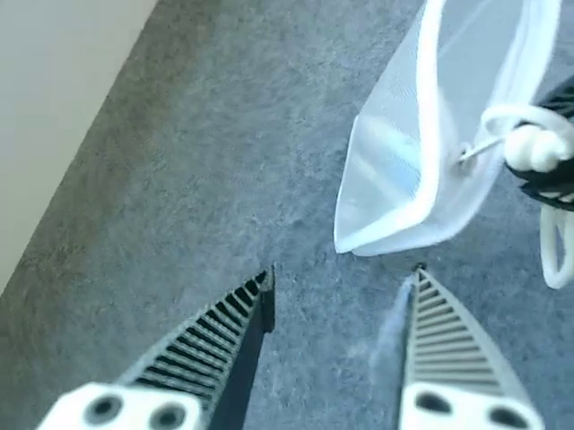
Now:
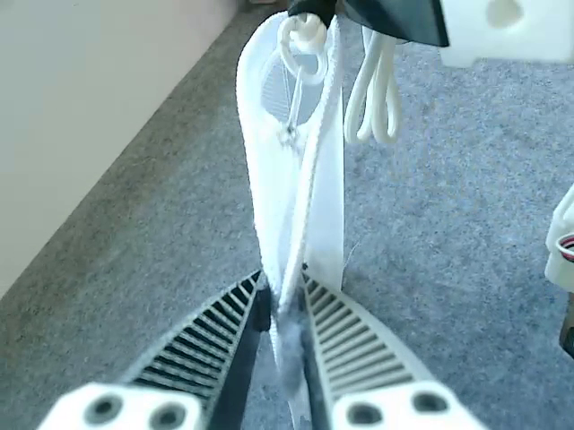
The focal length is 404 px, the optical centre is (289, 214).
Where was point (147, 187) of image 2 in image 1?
[157, 114]
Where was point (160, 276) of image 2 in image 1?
[190, 208]
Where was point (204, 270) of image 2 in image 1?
[233, 202]
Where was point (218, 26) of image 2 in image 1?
out of view
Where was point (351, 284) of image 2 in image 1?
hidden
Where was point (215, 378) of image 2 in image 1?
on the gripper
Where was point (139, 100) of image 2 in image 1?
[127, 11]
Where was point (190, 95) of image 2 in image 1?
out of view
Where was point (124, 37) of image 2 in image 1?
out of view
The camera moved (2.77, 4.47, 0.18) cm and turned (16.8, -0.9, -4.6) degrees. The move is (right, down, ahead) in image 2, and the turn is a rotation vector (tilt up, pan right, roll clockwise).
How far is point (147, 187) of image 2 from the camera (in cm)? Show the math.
Same point in image 1: (157, 114)
Lens distortion: small
Without the rotation = (157, 114) rotated by (-16.8, 0.9, 4.6) degrees = (171, 225)
Disparity in y = 225 − 187 = 38 px
Pixels from centre = 225 − 214 = 11 px
Depth = (focal length × move down − pixels from centre × move ahead) ÷ disparity = (404 × 4.47 − 11 × 0.18) ÷ 38 = (1805.88 − 1.98) ÷ 38 = 1803.9 ÷ 38 = 47.5 cm
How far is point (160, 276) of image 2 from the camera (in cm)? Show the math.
Same point in image 1: (190, 208)
Lens distortion: small
Without the rotation = (190, 208) rotated by (-16.8, 0.9, 4.6) degrees = (189, 321)
Disparity in y = 321 − 276 = 45 px
Pixels from centre = 321 − 214 = 107 px
Depth = (focal length × move down − pixels from centre × move ahead) ÷ disparity = (404 × 4.47 − 107 × 0.18) ÷ 45 = (1805.88 − 19.26) ÷ 45 = 1786.62 ÷ 45 = 39.7 cm
